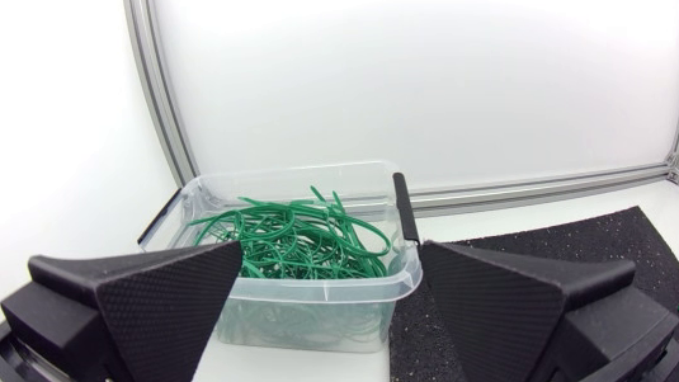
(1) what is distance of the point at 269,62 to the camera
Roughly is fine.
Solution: 42 centimeters
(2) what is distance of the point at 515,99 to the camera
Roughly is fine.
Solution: 43 centimeters
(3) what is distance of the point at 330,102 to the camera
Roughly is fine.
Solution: 46 centimeters
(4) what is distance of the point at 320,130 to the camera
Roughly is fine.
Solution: 49 centimeters
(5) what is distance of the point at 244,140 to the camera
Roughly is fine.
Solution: 50 centimeters
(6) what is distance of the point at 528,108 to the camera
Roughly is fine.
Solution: 43 centimeters
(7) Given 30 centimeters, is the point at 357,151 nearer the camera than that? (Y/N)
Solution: N
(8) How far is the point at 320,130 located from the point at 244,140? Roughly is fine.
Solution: 14 centimeters
